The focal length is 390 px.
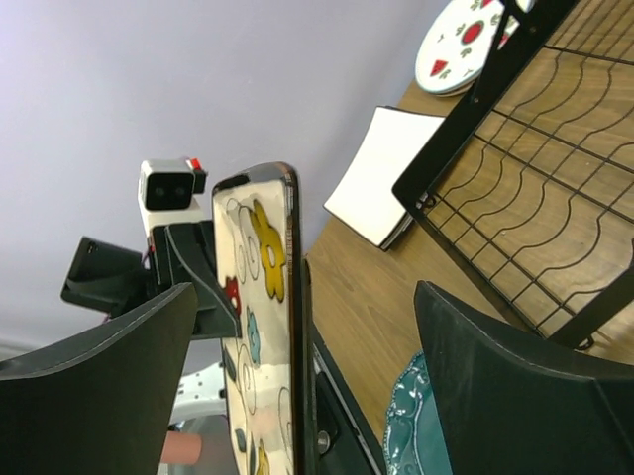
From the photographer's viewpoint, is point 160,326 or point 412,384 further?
point 412,384

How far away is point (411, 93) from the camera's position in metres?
0.703

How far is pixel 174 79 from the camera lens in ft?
2.033

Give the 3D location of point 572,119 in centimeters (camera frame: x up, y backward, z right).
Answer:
(12.8, -40.9, 26.9)

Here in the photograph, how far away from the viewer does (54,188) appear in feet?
2.058

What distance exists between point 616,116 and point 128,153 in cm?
66.6

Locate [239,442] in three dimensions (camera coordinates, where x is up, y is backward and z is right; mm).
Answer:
(-149, -282, -59)

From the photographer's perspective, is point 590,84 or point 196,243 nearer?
point 196,243

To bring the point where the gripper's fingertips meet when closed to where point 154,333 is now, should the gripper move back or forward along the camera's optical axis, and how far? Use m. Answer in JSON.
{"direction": "back", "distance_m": 0.039}

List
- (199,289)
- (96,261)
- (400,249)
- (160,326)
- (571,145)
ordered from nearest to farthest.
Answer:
1. (160,326)
2. (199,289)
3. (96,261)
4. (571,145)
5. (400,249)

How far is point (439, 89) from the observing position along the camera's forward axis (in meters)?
0.602

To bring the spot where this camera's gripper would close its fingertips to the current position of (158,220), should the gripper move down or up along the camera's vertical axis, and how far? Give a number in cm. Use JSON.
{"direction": "up", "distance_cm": 3.7}

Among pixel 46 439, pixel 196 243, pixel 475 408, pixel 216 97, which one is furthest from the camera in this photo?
pixel 216 97

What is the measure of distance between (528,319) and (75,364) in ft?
1.306

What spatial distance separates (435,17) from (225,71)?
41.2cm

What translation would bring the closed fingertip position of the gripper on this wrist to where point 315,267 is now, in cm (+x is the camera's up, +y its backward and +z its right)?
(-3.5, -60.9, -0.2)

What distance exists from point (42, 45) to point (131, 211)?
27.3 cm

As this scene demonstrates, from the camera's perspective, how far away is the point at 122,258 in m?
0.382

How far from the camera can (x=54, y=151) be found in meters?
0.605

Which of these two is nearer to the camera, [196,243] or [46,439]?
[46,439]

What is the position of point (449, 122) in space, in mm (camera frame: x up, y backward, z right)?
(150, -493, 165)

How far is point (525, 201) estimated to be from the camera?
0.422 m

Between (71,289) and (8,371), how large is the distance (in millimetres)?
347

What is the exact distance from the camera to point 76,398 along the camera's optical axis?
0.076 m

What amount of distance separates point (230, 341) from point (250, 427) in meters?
0.067

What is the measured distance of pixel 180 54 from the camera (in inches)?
23.91

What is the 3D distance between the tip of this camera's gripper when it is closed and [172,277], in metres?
0.213
